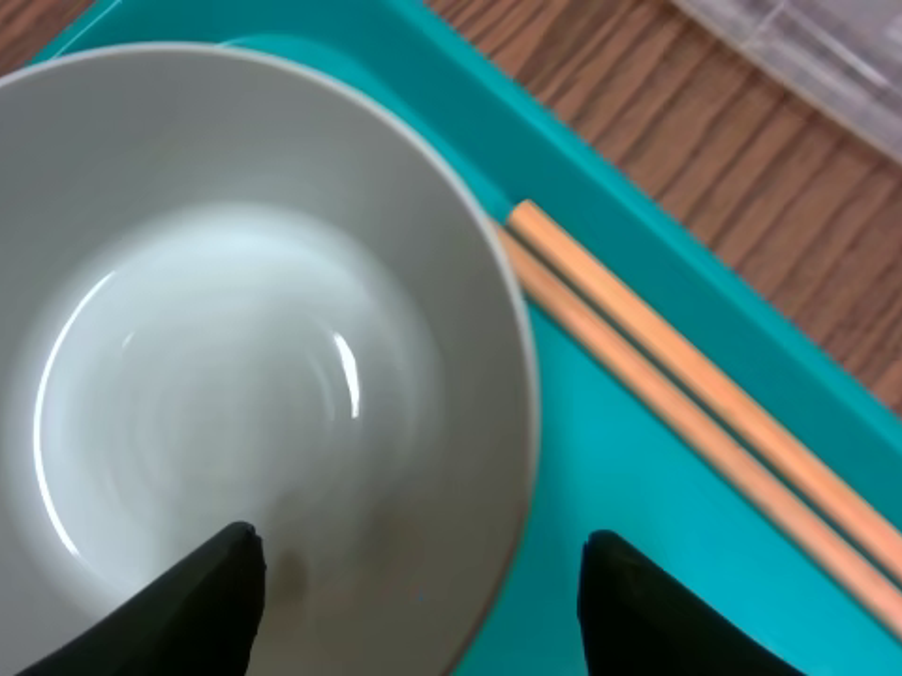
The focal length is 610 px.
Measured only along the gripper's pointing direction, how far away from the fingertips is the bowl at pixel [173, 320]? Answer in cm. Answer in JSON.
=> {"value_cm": 5.0}
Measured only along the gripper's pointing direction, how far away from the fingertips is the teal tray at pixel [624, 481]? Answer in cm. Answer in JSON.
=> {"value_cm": 3.8}
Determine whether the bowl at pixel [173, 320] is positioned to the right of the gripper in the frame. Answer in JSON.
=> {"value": false}
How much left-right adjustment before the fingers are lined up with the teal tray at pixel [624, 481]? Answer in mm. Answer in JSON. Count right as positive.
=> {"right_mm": 46}
